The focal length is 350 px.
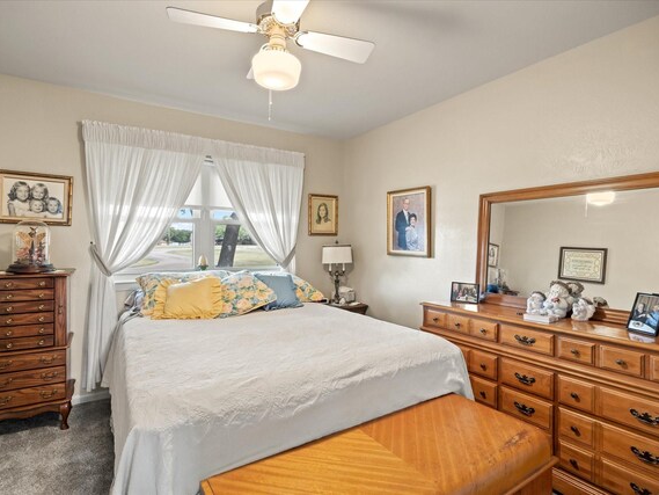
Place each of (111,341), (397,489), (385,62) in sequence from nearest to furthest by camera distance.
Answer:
(397,489) → (385,62) → (111,341)

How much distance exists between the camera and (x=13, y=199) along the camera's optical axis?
273 cm

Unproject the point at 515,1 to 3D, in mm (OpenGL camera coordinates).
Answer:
(1001, 1316, -1852)

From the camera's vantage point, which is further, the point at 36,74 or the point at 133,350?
the point at 36,74

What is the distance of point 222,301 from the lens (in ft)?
9.38

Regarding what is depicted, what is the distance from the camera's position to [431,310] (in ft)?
9.08

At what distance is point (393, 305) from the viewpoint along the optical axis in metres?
3.71

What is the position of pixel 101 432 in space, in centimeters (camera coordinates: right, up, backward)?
(-162, -132, -247)

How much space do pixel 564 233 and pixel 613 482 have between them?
1422 millimetres

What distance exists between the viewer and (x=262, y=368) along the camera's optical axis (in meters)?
1.60

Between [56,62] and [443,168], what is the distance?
315 cm

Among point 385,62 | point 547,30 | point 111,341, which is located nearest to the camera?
point 547,30

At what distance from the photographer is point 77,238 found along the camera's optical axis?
9.66 feet

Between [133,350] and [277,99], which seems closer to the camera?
[133,350]

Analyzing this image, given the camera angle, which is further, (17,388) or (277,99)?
(277,99)

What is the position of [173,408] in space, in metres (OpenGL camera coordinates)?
(-0.57, -0.59, -1.27)

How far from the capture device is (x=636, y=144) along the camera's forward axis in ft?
6.66

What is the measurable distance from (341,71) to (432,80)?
0.75 metres

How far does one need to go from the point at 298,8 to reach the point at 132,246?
2.51 metres

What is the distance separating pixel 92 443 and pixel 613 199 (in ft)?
12.2

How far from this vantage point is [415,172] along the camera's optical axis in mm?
3464

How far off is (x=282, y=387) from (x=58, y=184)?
2717mm

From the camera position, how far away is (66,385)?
2504mm
